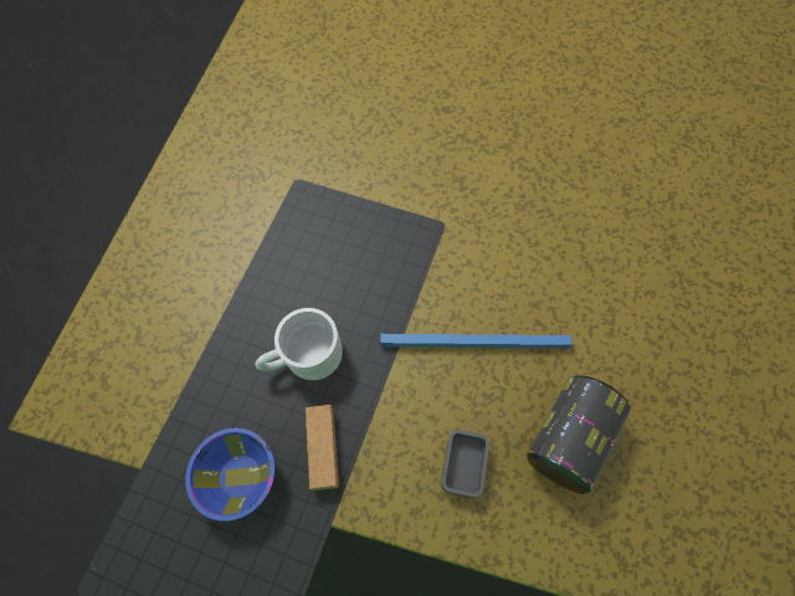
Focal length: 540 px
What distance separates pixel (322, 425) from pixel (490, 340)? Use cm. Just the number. 22.7
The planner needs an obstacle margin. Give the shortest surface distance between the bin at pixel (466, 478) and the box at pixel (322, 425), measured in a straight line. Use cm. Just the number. 11.7
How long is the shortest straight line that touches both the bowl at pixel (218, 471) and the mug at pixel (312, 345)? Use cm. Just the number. 7.2
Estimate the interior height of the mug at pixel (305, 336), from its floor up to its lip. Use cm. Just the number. 5.2
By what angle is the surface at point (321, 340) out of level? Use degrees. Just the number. 0
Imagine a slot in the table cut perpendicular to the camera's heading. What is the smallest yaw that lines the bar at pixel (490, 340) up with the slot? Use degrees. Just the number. 1
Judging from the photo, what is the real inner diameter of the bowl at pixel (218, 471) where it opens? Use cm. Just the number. 8.7
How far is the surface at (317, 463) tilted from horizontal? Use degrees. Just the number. 0
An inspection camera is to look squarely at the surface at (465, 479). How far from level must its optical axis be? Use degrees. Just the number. 90
